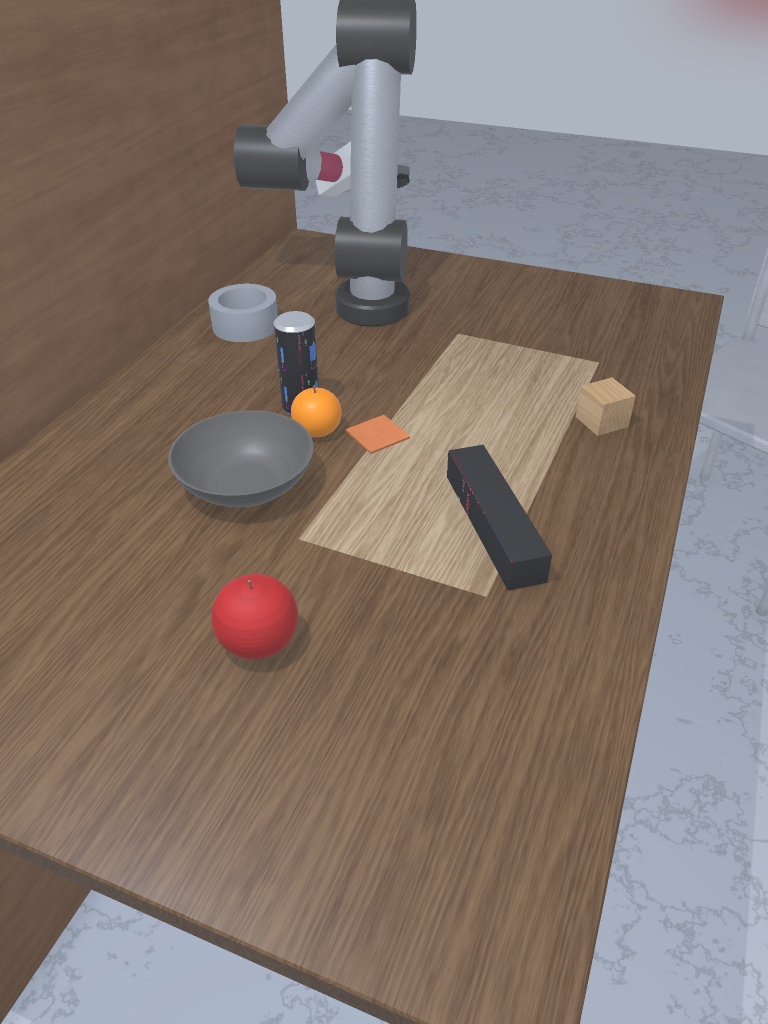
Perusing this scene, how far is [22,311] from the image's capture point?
1.022 m

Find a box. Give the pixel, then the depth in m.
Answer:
(498, 518), 0.897 m

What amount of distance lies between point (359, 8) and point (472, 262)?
0.485m

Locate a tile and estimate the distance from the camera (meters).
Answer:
(377, 434), 1.086 meters

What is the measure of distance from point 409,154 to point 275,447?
13.813 feet

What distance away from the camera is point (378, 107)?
1180mm

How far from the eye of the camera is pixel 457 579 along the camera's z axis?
886 mm

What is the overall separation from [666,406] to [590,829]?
2.167ft

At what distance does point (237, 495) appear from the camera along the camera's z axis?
36.05 inches

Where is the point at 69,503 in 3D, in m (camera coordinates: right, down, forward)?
(-0.377, -0.010, 0.986)

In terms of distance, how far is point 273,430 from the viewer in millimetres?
1044

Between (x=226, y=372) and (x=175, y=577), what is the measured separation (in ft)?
1.399

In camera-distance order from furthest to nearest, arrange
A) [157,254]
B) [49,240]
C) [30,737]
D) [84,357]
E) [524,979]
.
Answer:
[157,254]
[84,357]
[49,240]
[30,737]
[524,979]

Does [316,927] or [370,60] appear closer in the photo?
[316,927]

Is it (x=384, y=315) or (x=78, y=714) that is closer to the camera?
(x=78, y=714)

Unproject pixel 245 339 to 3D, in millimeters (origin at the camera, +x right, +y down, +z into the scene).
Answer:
(-215, -268, 1281)

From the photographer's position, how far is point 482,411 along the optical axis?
44.60 inches

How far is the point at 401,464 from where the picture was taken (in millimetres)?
1042

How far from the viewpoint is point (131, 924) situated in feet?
4.824
